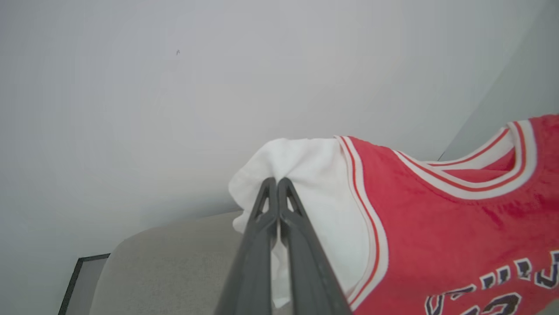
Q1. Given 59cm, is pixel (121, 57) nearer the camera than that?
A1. Yes

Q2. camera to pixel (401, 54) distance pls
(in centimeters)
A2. Roughly 41.2cm

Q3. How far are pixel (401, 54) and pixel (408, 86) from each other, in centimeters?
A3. Roughly 8.3cm

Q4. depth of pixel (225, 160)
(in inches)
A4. Roughly 20.9in

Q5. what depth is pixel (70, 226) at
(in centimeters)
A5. Roughly 60.5cm

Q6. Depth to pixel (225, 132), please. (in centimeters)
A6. Roughly 47.3cm

